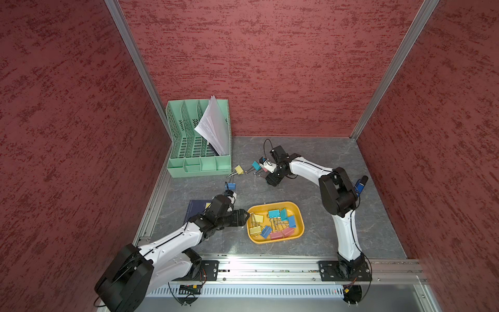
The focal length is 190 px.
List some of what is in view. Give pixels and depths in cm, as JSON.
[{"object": "yellow plastic storage box", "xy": [275, 222], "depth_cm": 87.8}, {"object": "olive yellow binder clip", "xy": [257, 218], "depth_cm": 86.7}, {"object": "teal white binder clip", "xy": [272, 214], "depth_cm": 89.1}, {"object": "yellow binder clip", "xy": [254, 230], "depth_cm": 83.5}, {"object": "teal binder clip", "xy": [284, 212], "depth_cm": 88.6}, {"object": "pink binder clip", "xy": [288, 232], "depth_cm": 83.1}]
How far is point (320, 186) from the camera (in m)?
0.584
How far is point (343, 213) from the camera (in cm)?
58.4
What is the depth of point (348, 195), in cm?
58.4
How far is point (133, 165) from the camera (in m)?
0.867
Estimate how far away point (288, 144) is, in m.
1.205
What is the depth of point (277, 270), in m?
0.771
